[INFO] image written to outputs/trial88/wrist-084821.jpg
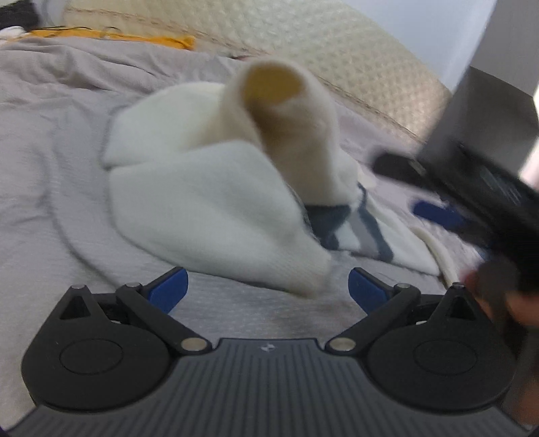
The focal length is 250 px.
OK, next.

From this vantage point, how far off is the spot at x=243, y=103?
Its depth is about 17.1 centimetres.
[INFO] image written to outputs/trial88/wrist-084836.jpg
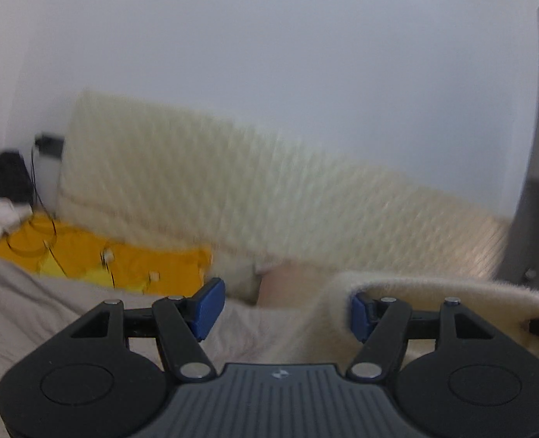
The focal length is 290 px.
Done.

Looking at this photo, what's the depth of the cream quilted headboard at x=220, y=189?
It's 85.7 centimetres away.
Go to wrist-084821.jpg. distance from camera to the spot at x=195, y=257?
Somewhere near 17.6 centimetres.
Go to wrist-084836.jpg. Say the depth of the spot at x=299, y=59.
It's 86.8 centimetres away.
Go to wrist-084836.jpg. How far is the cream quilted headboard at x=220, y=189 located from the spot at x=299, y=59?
About 51.1 centimetres, straight-line.
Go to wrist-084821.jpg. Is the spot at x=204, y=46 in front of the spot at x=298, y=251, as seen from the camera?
No.
